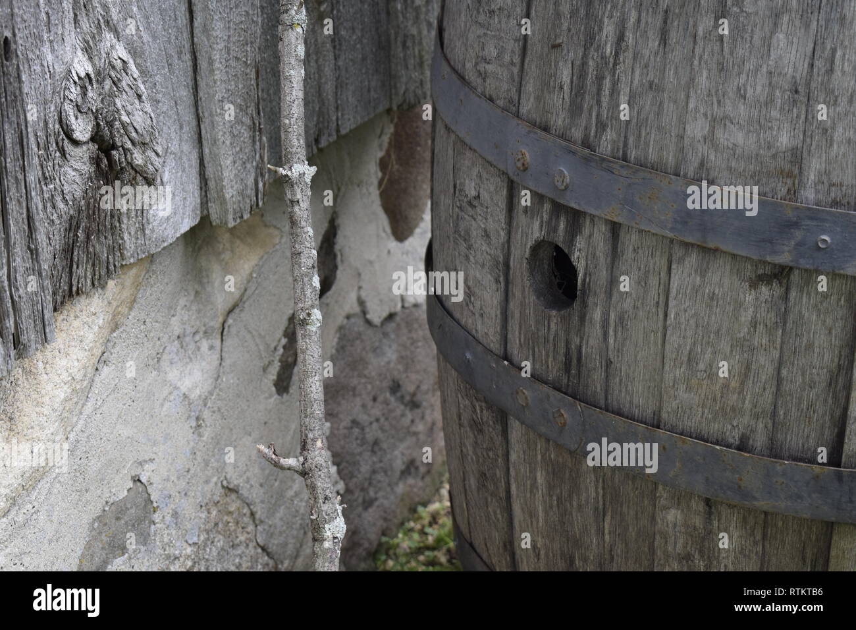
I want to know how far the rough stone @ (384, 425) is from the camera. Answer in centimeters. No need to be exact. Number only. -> 181
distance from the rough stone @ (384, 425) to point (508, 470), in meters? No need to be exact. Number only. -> 0.37
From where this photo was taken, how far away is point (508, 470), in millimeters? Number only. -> 1463
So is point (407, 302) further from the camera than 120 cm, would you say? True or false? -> True
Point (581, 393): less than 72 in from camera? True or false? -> True
